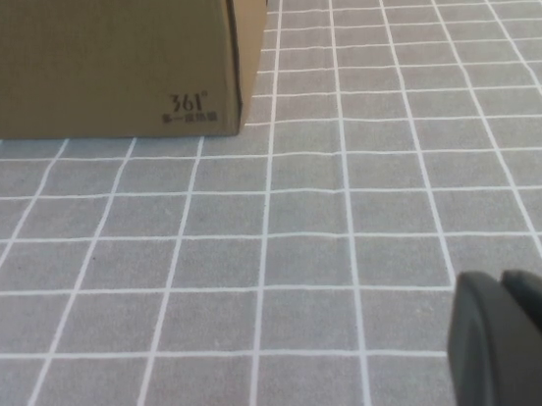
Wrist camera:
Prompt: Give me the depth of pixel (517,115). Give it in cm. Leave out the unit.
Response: 40.6

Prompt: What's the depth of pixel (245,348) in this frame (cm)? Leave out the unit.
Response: 26.9

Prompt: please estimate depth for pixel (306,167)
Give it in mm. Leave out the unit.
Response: 373

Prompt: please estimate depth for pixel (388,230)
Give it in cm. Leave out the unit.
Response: 32.4

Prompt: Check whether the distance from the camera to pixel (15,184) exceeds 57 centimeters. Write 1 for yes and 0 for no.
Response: 0

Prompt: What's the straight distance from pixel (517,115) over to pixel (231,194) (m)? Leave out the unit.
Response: 0.206

